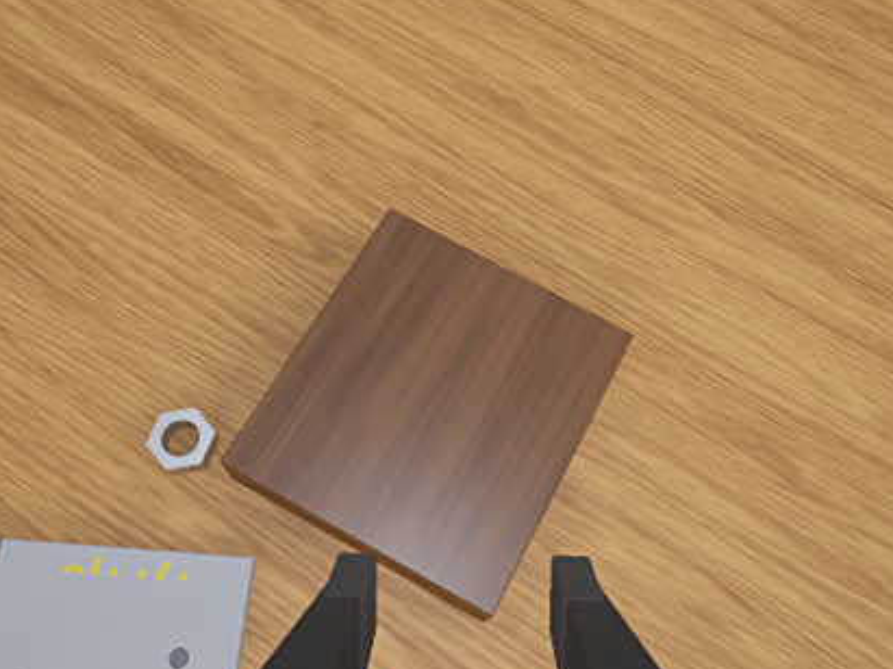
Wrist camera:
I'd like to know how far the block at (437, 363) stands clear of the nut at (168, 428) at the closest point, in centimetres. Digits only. 0.9
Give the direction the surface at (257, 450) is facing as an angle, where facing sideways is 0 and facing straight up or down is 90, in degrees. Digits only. 90
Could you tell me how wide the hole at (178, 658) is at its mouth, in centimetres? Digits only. 0.6
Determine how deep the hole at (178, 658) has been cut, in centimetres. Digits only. 0.7
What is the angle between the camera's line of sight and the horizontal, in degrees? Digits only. 68
